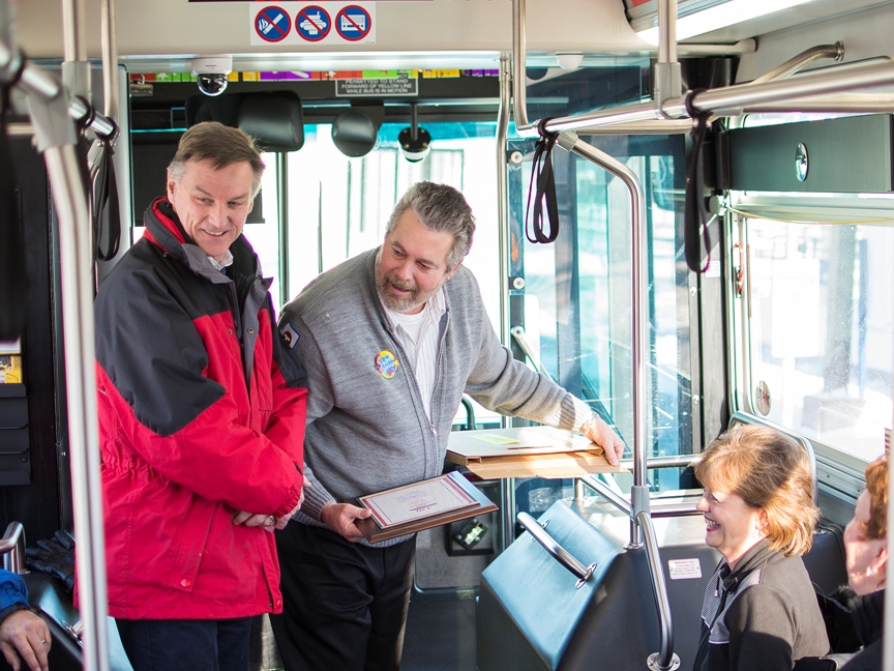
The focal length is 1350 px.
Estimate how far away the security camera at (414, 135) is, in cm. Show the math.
Edge pixels: (412, 102), (414, 162)
Physical size: about 23.9 cm
Size in the image = sqrt((414 - 412)^2 + (162 - 102)^2) = 60 px
Distance = focal length * physical size / size in the image = 1350 * 23.9 / 60 = 537.7 cm
